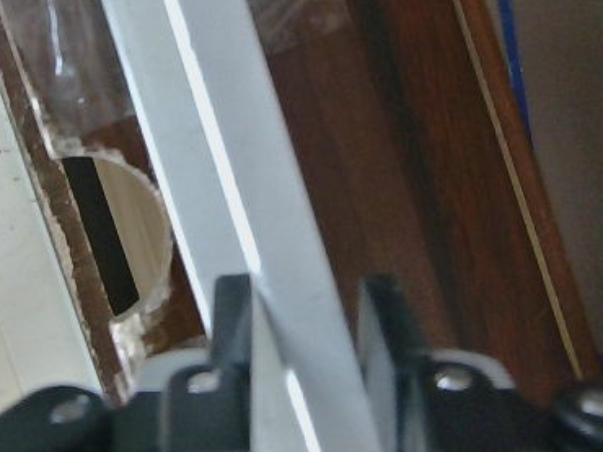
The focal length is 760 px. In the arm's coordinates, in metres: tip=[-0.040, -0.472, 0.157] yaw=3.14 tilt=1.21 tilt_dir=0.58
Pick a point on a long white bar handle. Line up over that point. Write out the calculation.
Long white bar handle: at (181, 126)
Spot straight below the gripper: right of the picture
Error right in the picture ≈ -0.041 m
Error up in the picture ≈ 0.021 m
Picture right, in the arm's axes = (cos(yaw), sin(yaw)) = (cos(3.14), sin(3.14)) = (-1.000, 0.002)
Picture up, in the arm's axes = (-sin(yaw), cos(yaw)) = (-0.002, -1.000)
Move = error right × picture right + error up × picture up = -0.041 × (-1.000, 0.002) + 0.021 × (-0.002, -1.000) = (0.041, -0.021) m
New position = tip + move = (-0.040, -0.472) + (0.041, -0.021) = (0.001, -0.493) m
Distance to move = √(0.041² + (-0.021)²) = 0.046 m
Lined up before moving (within 0.02 m)? 0.046 ≥ 0.02, so no
